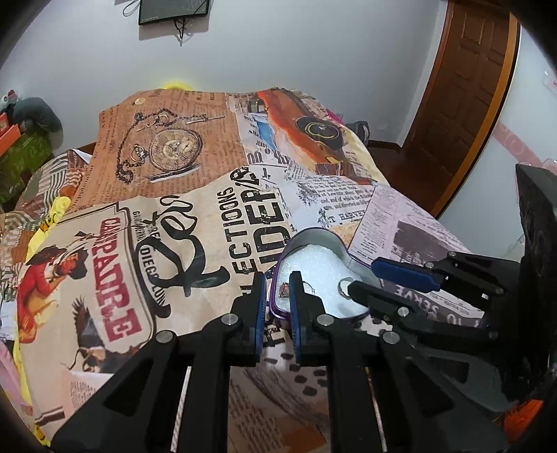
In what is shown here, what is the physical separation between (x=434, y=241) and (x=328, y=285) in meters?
0.203

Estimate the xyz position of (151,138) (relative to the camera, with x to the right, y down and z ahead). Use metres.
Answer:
(-0.297, -0.202, 0.407)

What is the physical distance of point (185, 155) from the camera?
0.423 metres

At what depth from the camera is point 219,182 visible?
1.245ft

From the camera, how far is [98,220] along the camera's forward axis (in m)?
0.271

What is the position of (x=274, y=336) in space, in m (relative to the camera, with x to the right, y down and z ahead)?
(-0.004, 0.093, 0.161)

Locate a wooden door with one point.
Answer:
(467,98)

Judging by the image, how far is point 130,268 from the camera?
0.182m

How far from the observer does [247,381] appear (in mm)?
125

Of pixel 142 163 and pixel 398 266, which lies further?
pixel 142 163

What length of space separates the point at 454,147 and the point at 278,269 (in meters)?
1.949

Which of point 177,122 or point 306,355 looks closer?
point 306,355

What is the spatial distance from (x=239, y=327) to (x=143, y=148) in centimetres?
48.0

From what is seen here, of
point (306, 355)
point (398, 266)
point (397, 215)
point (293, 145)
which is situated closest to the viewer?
point (306, 355)

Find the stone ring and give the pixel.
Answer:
[284, 289]

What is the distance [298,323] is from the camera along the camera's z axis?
8.0 centimetres

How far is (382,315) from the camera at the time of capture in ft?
0.374

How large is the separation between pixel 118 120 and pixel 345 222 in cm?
58.2

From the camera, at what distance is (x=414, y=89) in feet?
4.667

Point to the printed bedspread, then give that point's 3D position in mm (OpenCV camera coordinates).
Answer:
(174, 216), at (-136, -11, 256)
